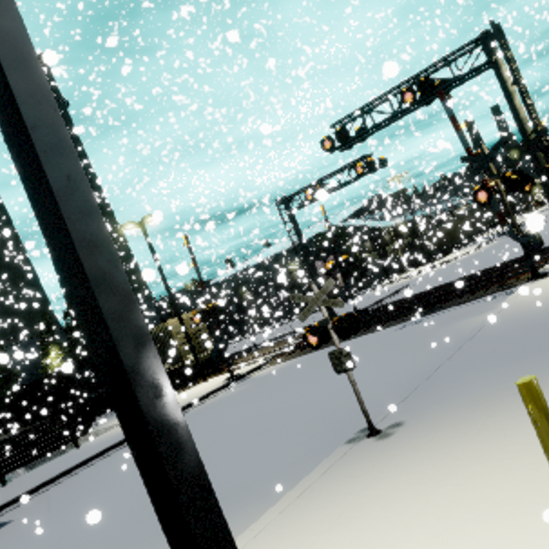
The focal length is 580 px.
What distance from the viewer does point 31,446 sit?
1280 inches

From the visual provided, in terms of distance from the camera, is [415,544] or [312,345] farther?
[312,345]

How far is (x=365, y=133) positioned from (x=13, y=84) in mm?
21939

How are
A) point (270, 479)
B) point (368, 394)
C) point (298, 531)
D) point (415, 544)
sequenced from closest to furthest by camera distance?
1. point (415, 544)
2. point (298, 531)
3. point (270, 479)
4. point (368, 394)

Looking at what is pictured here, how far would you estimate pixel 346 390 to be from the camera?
1608 centimetres

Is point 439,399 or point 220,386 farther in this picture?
point 220,386

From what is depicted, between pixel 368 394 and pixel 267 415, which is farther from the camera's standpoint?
pixel 267 415

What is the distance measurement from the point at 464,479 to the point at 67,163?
5917mm

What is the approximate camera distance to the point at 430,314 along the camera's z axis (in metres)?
24.0

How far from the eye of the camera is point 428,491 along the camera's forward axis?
6.80 metres

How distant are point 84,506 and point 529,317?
41.0ft

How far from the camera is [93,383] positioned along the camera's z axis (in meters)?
40.6

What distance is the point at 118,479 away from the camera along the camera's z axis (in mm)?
17858

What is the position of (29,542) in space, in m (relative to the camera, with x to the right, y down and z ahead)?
(-5.60, 6.31, 14.82)

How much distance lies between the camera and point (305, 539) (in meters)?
7.14

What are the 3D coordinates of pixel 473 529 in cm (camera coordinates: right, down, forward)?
(197, 249, 549)

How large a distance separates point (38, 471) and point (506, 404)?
22.3 m

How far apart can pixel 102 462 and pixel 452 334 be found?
534 inches

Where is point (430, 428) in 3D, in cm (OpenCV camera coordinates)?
(252, 245, 901)

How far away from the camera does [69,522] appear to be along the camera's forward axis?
1506 cm

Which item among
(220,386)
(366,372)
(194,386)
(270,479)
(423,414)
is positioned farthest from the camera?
(194,386)

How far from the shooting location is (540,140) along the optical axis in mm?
19037

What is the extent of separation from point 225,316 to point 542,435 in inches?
2933
